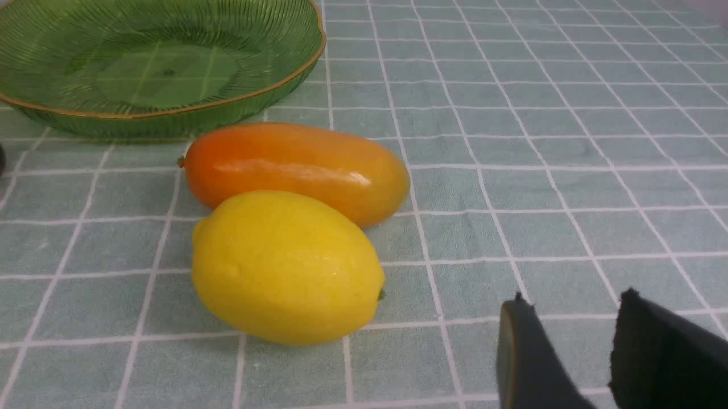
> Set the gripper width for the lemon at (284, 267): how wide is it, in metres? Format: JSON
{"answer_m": 0.08}
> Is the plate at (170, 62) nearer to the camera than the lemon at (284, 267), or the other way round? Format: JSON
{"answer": "lemon"}
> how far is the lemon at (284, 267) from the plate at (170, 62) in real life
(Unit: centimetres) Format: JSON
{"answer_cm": 29}
